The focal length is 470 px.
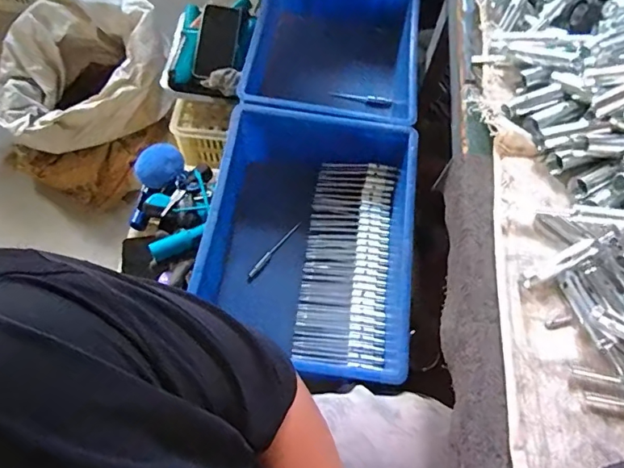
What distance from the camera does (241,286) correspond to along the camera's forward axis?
0.76 meters

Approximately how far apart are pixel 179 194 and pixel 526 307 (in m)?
0.54

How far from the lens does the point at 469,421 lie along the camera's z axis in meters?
0.41

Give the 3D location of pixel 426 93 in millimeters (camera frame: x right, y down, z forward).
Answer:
(205, -252, 840)

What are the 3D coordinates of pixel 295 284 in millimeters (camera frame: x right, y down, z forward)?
(-26, 82, 767)

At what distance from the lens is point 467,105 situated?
1.826 feet

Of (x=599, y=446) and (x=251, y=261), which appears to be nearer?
(x=599, y=446)

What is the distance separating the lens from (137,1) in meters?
1.03

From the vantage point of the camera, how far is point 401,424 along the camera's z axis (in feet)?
1.73

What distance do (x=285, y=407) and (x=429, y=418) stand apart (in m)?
0.22

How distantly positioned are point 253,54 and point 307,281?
1.311ft

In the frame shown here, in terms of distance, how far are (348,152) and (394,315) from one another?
287 millimetres

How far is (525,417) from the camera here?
1.340ft

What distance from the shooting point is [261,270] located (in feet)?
2.56

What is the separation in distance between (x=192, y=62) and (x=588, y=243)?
2.472 ft

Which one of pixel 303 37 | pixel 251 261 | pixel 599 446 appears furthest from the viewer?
pixel 303 37

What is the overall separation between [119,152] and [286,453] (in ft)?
2.92

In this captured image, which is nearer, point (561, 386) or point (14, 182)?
point (561, 386)

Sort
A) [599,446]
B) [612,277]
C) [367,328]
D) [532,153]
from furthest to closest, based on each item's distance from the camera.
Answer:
[367,328] → [532,153] → [612,277] → [599,446]

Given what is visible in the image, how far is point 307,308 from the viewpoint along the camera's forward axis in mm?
725

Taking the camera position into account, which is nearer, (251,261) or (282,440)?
(282,440)

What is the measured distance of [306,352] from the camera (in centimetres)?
68.5

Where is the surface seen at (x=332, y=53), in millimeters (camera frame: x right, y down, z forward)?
(46, -413, 1074)
